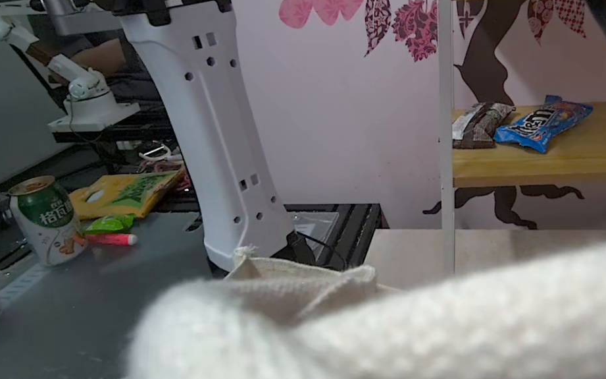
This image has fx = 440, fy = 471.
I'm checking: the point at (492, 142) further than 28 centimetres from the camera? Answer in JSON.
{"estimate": true}
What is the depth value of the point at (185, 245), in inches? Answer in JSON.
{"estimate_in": 29.4}
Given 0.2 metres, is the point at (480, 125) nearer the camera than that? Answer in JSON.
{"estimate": false}
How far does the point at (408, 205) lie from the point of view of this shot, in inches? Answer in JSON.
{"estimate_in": 28.2}
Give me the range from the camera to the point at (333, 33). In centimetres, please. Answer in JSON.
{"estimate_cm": 64.2}
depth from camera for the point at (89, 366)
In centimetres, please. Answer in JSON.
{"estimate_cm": 57.1}
